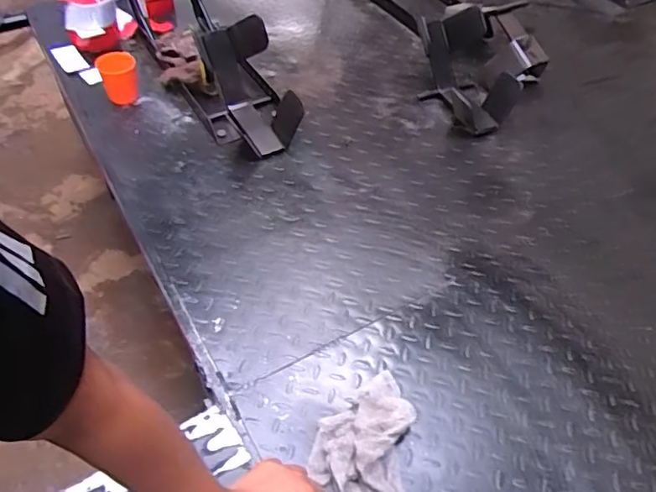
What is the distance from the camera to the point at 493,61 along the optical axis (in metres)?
1.271

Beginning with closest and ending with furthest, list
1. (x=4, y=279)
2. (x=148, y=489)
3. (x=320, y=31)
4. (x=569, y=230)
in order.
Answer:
(x=4, y=279), (x=148, y=489), (x=569, y=230), (x=320, y=31)

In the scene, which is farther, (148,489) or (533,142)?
(533,142)

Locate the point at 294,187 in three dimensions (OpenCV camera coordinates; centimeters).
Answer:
(-6.5, -11.1, 105.1)

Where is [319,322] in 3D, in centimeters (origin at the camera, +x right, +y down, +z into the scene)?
(-1.4, 12.2, 87.4)

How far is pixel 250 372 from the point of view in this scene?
809mm

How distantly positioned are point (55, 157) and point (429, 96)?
1.329 metres

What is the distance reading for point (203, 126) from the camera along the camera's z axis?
3.779 feet

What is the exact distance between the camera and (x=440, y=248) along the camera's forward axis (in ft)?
3.214

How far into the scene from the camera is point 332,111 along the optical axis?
121.5 cm

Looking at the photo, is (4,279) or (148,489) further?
(148,489)

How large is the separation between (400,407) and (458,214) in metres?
0.435

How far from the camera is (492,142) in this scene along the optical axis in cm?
117.8

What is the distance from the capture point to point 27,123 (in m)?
2.043

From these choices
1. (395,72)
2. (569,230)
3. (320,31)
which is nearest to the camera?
(569,230)

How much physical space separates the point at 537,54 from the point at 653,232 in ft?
1.546

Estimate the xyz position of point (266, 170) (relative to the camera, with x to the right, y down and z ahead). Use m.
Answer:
(-0.121, -0.149, 1.079)

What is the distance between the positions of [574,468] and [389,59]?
99.1 centimetres

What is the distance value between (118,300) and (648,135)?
4.523 ft

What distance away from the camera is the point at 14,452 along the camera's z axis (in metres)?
1.235

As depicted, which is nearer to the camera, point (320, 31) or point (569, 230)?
point (569, 230)

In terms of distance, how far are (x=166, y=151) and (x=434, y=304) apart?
1.971 ft

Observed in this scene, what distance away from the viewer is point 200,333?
844 millimetres
